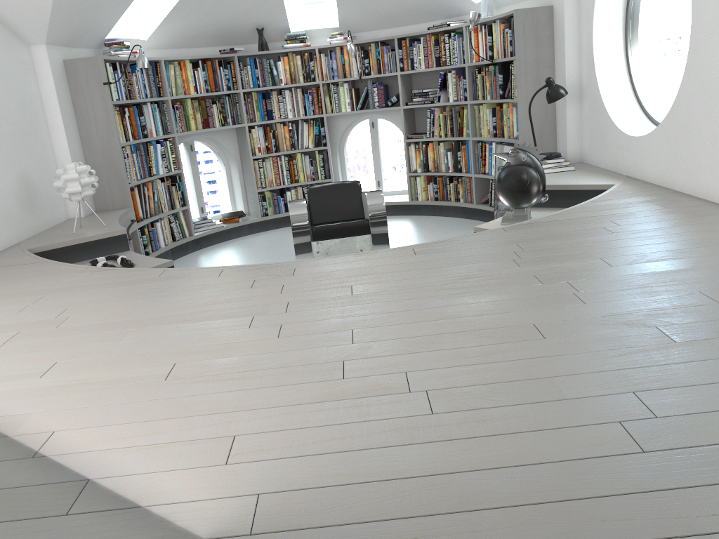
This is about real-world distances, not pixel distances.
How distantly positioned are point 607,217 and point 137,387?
8.65 feet

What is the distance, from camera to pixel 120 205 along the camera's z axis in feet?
19.0

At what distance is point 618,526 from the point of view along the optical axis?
1174 mm

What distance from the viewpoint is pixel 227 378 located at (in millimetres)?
1984

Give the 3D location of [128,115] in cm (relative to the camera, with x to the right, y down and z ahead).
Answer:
(-221, -129, 594)

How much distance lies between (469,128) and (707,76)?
3224 mm

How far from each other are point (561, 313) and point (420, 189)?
5221 mm

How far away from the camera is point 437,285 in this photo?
265 centimetres

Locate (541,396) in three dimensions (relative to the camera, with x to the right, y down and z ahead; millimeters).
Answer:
(485, 390, 1663)

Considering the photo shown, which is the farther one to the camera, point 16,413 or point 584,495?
point 16,413

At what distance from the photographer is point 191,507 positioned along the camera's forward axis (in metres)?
1.36

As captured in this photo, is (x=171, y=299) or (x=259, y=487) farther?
(x=171, y=299)

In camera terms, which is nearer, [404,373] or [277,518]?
[277,518]

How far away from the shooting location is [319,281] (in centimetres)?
289

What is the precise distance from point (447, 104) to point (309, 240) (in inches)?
99.1

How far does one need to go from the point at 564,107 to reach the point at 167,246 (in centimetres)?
409

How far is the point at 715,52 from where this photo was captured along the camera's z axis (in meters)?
3.40

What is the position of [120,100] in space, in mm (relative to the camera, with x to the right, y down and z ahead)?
(-2237, -1412, 5822)

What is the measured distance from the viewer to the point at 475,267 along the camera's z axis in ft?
9.35

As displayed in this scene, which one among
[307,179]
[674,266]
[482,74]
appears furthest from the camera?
[307,179]

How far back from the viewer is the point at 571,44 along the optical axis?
5.28 metres

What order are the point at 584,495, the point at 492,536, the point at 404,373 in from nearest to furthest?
the point at 492,536
the point at 584,495
the point at 404,373

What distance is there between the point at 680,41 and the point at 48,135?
27.3 m
